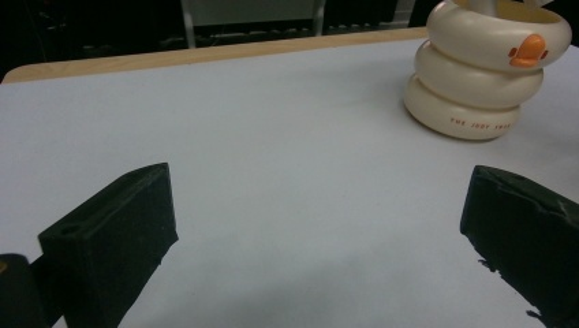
### distance from camera to the point at [77, 111]?
approximately 265 mm

### In three-dimensional space, how far apart are the point at [246, 107] and the point at [529, 170]?
approximately 251 mm

### the camera and the point at [529, 170] more than 100 mm apart?
yes

### When you look at this photo, can you tell me which of the two, the point at [424, 212] or the point at [298, 111], is positioned farther away from the camera that took it?
the point at [298, 111]

### Which is the closer of the two, the point at [220, 19] or the point at [246, 107]?
the point at [246, 107]

### Camera distance of the point at [236, 53]?
approximately 430 mm

### Judging from the image, how far is the point at [298, 111] from the point at [77, 111]?
approximately 201 mm

